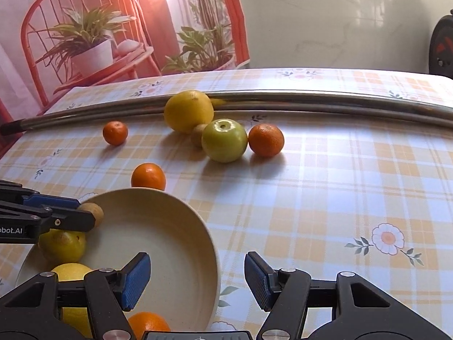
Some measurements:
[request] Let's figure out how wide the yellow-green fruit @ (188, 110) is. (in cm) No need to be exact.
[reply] 6 centimetres
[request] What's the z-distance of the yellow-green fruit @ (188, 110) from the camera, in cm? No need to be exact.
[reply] 31 centimetres
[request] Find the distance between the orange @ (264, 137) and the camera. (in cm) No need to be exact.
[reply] 26 centimetres
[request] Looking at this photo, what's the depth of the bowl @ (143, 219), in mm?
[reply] 252 millimetres
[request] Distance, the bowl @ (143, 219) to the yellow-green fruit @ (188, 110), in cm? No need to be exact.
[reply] 14 centimetres
